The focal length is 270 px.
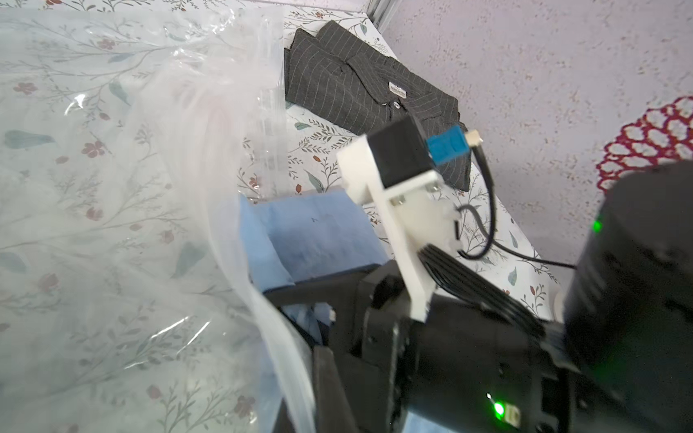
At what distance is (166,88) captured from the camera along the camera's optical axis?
26.7 cm

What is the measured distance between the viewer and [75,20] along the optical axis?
0.832ft

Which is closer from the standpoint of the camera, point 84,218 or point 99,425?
point 99,425

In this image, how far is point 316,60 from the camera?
37.4 centimetres

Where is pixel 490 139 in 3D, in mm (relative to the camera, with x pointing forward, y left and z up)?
(520, -256, 132)

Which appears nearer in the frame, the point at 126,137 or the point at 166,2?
the point at 126,137

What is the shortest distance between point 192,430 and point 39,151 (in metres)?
0.231

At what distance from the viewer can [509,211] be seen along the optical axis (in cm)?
53.0

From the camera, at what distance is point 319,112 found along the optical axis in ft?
1.151

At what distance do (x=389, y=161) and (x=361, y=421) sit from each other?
4.26 inches

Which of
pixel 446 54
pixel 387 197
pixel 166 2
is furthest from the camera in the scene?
pixel 446 54

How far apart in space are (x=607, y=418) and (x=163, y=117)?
34.5 cm

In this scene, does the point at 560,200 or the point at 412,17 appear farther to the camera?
the point at 412,17

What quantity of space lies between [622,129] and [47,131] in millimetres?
643

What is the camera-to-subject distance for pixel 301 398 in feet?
0.224

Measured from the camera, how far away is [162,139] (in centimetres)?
24.2

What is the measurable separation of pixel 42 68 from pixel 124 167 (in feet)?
0.405

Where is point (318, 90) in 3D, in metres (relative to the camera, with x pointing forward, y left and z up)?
(0.338, 0.037, 0.148)

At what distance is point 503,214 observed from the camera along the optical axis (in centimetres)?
45.7

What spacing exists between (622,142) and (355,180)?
17.88 inches

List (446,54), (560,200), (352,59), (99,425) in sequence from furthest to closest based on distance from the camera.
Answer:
(446,54)
(560,200)
(352,59)
(99,425)

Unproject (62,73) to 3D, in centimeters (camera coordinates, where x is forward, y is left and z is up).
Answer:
(22.6, 26.5, 12.5)

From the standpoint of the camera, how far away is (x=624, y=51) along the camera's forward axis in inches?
14.85
